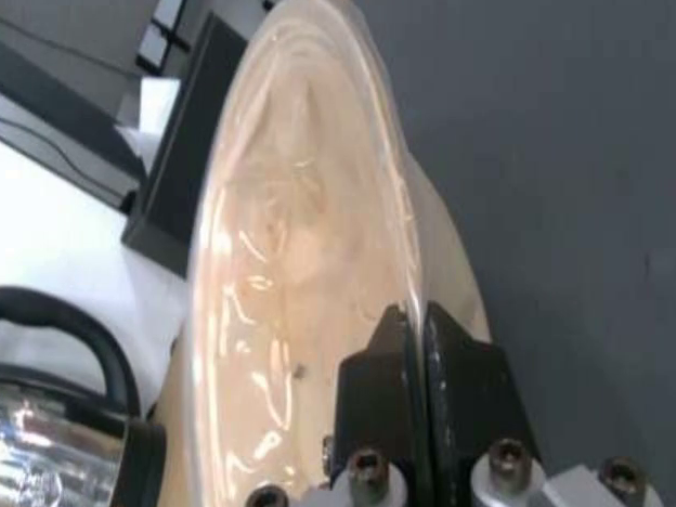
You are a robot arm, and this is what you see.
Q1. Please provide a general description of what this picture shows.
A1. A black gripper holds the edge of a clear, beige-tinted plastic object, with a metallic vessel with a black handle at the left.

Q2. Let me know the depth of point 538,231. Reply in plain English.
A2. Point 538,231 sits 18.5 centimetres from the camera.

Q3. How far does the camera sit from the point located at 304,225? Reply in plain English.
A3. The distance from the camera to the point located at 304,225 is 23.0 centimetres.

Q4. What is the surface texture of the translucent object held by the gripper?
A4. Glossy and wrinkled

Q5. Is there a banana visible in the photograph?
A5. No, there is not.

Q6. Quick one: point 79,326 or point 285,427, which is farther out from the camera? Reply in plain English.
A6. Depth comparison of point 285,427 and point 79,326: the farther is point 79,326.

Q7. Point 654,460 is how far from the camera? Reply in plain English.
A7. In this image, the depth of point 654,460 is roughly 12.4 centimetres.

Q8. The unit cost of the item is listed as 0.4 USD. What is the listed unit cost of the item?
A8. The listed unit cost is 0.4 USD.

